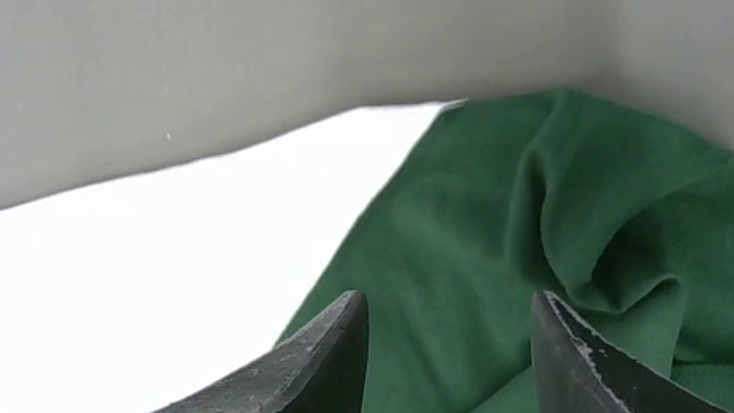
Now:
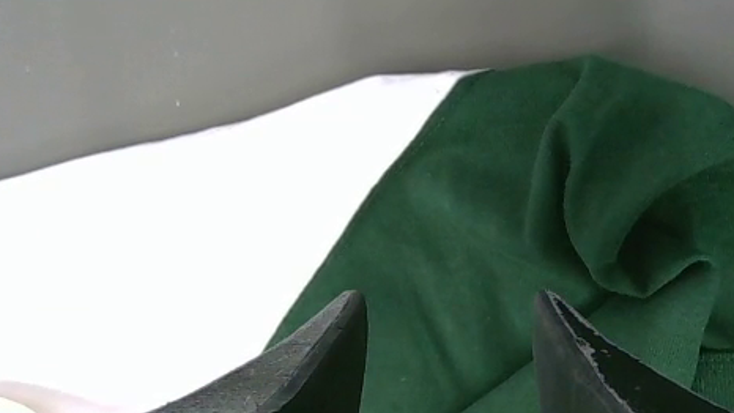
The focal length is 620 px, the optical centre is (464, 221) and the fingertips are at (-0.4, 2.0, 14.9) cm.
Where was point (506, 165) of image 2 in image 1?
[485, 192]
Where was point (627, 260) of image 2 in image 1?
[601, 279]
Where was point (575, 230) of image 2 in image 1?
[552, 252]
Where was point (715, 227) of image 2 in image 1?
[684, 246]
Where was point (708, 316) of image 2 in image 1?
[678, 329]
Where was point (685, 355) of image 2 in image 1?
[660, 368]
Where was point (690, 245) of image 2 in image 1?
[661, 263]
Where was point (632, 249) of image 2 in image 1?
[606, 269]
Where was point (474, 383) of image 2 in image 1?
[460, 401]
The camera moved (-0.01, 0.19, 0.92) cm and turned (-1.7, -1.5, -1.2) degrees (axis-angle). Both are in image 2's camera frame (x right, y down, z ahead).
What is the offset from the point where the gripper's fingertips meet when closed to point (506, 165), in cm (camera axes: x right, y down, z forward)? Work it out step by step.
Match in image 1: (485, 192)
Lens distortion: small
Corrected for the turn = (485, 192) rotated by (1.7, 1.5, 1.2) degrees = (502, 174)
Shift in y = 174 - 165 = 9 px, too small to triangulate
Depth by eye: about 19.9 cm
Right of the camera = (x - centre x) * depth / focal length = (506 - 464) * 19.9 / 620 = 1.3 cm
Down from the camera = (y - centre y) * depth / focal length = (165 - 221) * 19.9 / 620 = -1.8 cm
From the fingertips = (right, down, depth) - fingertips = (1.3, -1.8, 19.9) - (-0.4, 2.0, 14.9) = (1.7, -3.8, 5.0) cm
If I closed now, would that point be between the fingertips? no
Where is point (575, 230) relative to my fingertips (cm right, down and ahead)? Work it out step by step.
Match in image 1: (552, 252)
Lens distortion: small
Corrected for the turn = (552, 252) rotated by (1.7, 1.5, 1.2) degrees = (568, 236)
Shift in x = 568 - 575 = -7 px, too small to triangulate
Depth by eye: about 18.2 cm
Right of the camera = (x - centre x) * depth / focal length = (575 - 464) * 18.2 / 620 = 3.3 cm
Down from the camera = (y - centre y) * depth / focal length = (230 - 221) * 18.2 / 620 = 0.3 cm
From the fingertips = (right, down, depth) - fingertips = (3.3, 0.3, 18.2) - (-0.4, 2.0, 14.9) = (3.7, -1.7, 3.3) cm
If I closed now, would that point be between the fingertips? no
